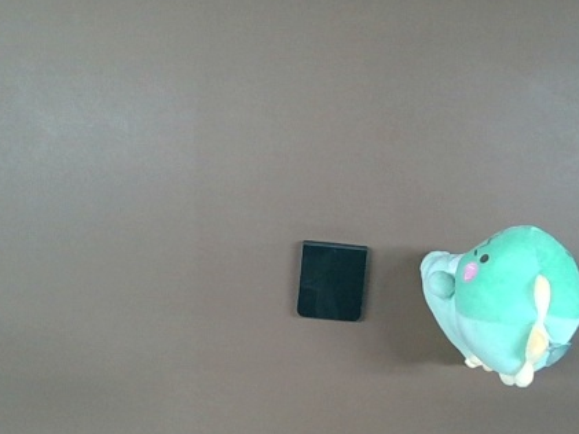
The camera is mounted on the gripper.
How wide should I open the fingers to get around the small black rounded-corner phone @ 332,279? roughly 0.075 m
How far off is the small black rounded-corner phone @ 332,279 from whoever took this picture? roughly 0.597 m
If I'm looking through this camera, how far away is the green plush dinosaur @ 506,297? roughly 0.421 m
